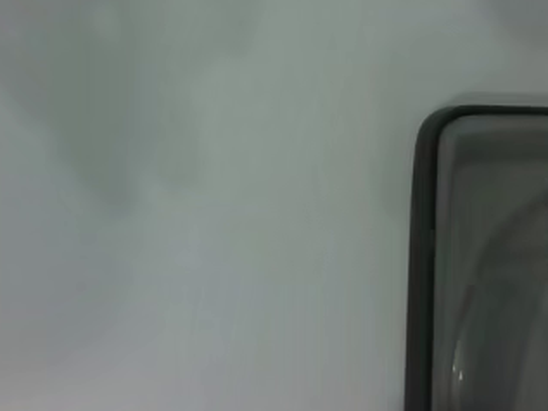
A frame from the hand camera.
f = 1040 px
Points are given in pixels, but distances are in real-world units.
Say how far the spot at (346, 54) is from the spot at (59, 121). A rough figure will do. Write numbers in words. fifty-eight millimetres
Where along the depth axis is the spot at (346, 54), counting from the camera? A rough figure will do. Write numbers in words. two hundred seven millimetres
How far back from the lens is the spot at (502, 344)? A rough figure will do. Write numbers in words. two hundred twenty-five millimetres
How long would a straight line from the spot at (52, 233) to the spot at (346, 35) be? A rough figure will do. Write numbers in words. seventy millimetres
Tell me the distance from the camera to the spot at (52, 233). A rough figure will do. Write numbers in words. two hundred five millimetres
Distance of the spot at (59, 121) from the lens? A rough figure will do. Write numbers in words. two hundred three millimetres
